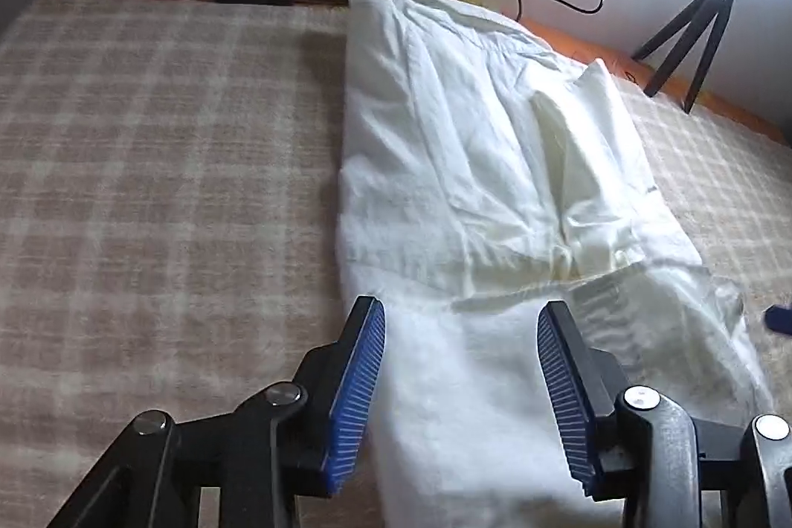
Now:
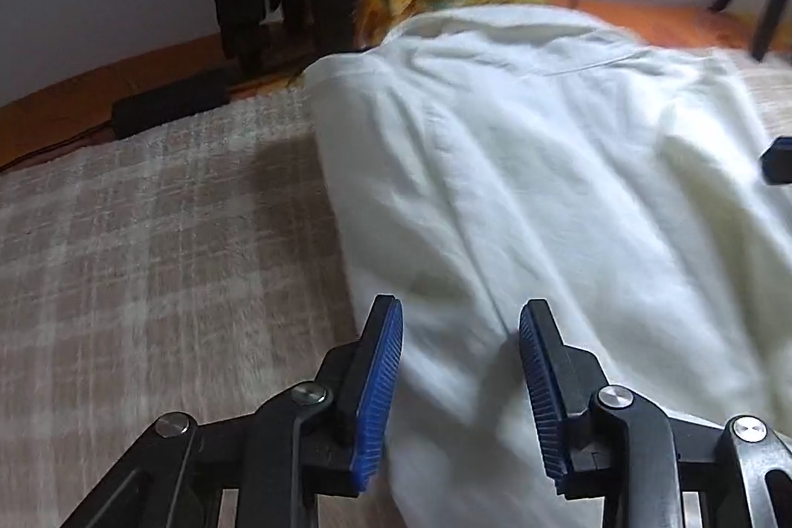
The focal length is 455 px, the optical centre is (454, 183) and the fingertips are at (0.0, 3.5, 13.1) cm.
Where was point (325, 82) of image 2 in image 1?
[361, 3]
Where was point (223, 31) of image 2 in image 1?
out of view
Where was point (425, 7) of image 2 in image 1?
out of view
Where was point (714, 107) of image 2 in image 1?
[583, 95]
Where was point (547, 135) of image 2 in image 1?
[469, 71]
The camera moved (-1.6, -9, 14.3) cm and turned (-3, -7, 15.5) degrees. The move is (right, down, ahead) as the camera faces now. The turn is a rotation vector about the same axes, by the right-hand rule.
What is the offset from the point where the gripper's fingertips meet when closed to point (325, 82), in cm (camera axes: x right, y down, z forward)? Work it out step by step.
Match in image 1: (361, 3)
Lens distortion: too large to triangulate
Estimated depth ~ 15.9 cm
Right of the camera ~ -4.7 cm
Down from the camera ~ -3.7 cm
From the fingertips = (right, down, depth) - fingertips = (-4.7, -3.7, 15.9) - (0.0, 3.5, 13.1) = (-4.7, -7.2, 2.8) cm
Between the fingers? no
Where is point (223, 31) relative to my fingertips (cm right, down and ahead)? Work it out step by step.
Match in image 1: out of view, so can't triangulate
Estimated depth ~ 20.4 cm
Right of the camera ~ -11.9 cm
Down from the camera ~ -7.8 cm
From the fingertips = (right, down, depth) - fingertips = (-11.9, -7.8, 20.4) - (0.0, 3.5, 13.1) = (-11.9, -11.3, 7.3) cm
Between the fingers? no
